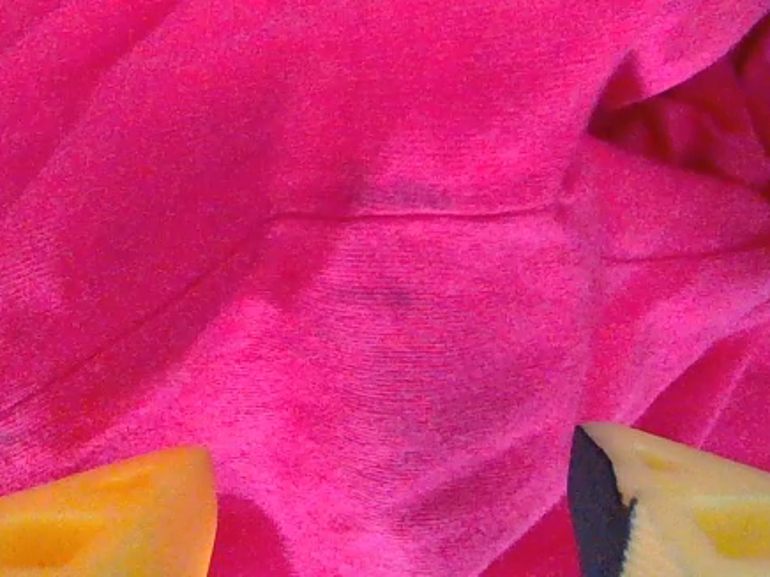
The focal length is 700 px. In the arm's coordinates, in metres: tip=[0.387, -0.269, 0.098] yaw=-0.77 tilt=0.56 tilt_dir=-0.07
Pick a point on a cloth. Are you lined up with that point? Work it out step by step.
Cloth: pixel (355, 223)
Going straight down, the gripper lands at: (322, 393)
Gap right in the picture: about 0.008 m
Gap up in the picture: about 0.028 m
Picture right, in the arm's axes = (cos(yaw), sin(yaw)) = (cos(-0.77), sin(-0.77)) = (0.718, -0.696)
Picture up, in the arm's axes = (-sin(yaw), cos(yaw)) = (0.696, 0.718)
Move = gap right * picture right + gap up * picture up = 0.008 * (0.718, -0.696) + 0.028 * (0.696, 0.718) = (0.025, 0.015) m
Goal = tip + move = (0.387, -0.269) + (0.025, 0.015) = (0.412, -0.254) m
Distance to move = sqrt(0.025^2 + 0.015^2) = 0.029 m
Lined up (within 0.02 m)? 0.029 >= 0.02, so no
